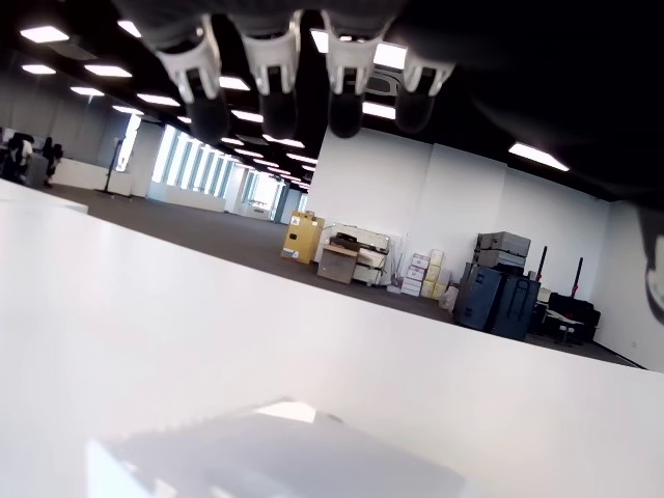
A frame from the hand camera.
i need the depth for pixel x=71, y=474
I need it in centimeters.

Approximately 8.1 cm.

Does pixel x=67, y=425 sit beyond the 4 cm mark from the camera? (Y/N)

Y.

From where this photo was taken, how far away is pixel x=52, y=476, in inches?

Its depth is about 3.0 in.

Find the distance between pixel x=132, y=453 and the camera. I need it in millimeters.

The camera is 104 mm from pixel x=132, y=453.

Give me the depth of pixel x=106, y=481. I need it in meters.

Maybe 0.086 m.

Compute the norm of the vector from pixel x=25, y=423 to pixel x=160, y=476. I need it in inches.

Somewhere around 1.8 in.

